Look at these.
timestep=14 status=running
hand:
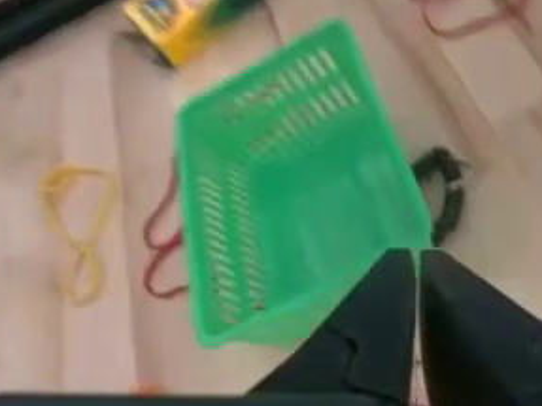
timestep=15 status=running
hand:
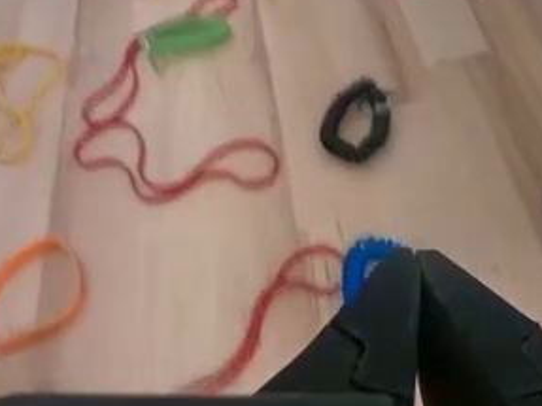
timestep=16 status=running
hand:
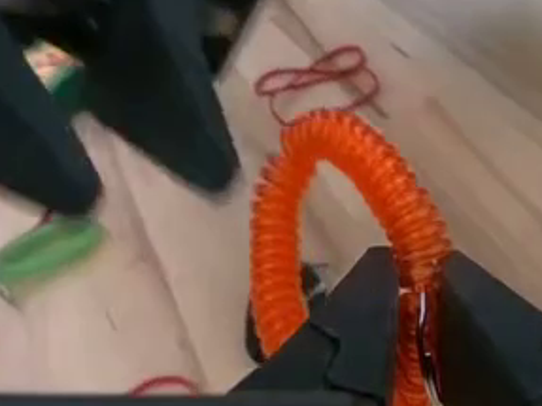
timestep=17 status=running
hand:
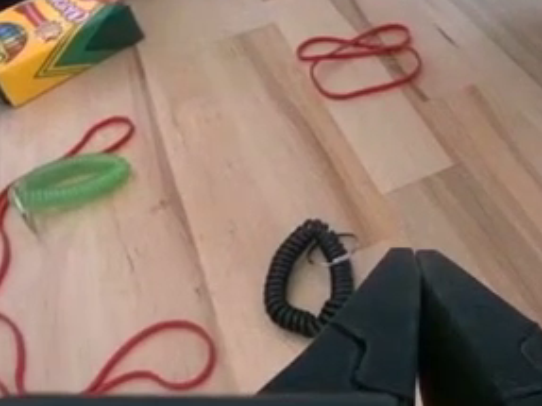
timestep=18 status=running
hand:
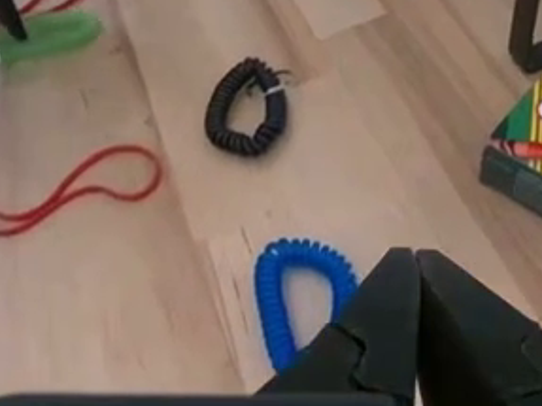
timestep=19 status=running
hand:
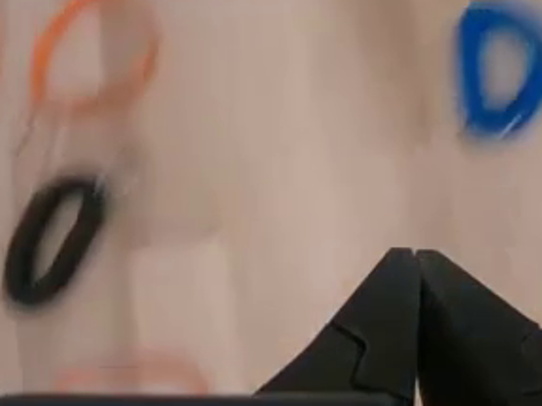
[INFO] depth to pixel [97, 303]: 27 cm.
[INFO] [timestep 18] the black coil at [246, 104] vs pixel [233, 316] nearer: Pixel [233, 316].
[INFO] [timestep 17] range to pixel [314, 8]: 42 cm.
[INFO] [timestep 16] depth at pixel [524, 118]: 31 cm.
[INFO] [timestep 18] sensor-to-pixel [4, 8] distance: 34 cm.
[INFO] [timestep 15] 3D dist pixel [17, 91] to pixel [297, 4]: 20 cm.
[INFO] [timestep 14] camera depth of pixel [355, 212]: 34 cm.
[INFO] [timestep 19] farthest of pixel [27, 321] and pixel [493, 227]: Pixel [27, 321].
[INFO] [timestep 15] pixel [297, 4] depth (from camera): 42 cm.
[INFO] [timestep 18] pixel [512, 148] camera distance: 23 cm.
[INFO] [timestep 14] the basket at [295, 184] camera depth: 37 cm.
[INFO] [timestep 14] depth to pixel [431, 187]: 32 cm.
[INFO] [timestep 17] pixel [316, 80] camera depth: 37 cm.
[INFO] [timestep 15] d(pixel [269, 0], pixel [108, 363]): 26 cm.
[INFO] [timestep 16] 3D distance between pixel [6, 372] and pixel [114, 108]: 18 cm.
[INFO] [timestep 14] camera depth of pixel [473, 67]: 35 cm.
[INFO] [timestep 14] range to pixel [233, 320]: 29 cm.
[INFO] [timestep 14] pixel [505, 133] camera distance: 32 cm.
